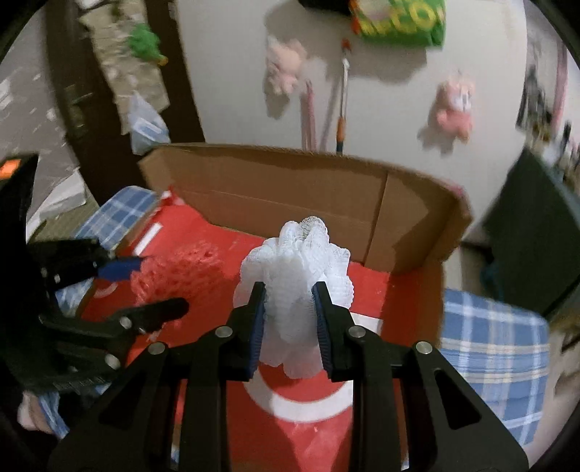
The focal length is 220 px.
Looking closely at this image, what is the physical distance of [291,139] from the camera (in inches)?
44.79

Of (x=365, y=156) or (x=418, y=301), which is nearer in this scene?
(x=418, y=301)

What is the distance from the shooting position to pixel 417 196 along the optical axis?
0.168 metres

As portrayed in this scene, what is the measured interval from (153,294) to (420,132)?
1.069 m

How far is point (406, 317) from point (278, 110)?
1.113 metres

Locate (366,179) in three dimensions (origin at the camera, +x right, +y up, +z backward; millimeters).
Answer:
(67, 45, -180)

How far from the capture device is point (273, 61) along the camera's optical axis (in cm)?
77.2

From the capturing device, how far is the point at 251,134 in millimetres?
1216

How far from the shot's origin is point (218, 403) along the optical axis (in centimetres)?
4.4

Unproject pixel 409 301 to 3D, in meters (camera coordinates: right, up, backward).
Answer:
(0.129, -0.074, -0.206)

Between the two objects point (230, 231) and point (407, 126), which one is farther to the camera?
point (407, 126)

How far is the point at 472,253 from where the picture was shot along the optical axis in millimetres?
1048

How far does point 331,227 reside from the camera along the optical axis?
0.238 meters

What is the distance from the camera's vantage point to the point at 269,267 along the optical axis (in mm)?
117

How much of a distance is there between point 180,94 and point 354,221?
134.9 centimetres

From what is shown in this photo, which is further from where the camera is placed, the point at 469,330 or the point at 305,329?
the point at 469,330

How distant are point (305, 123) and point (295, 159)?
96.8 centimetres
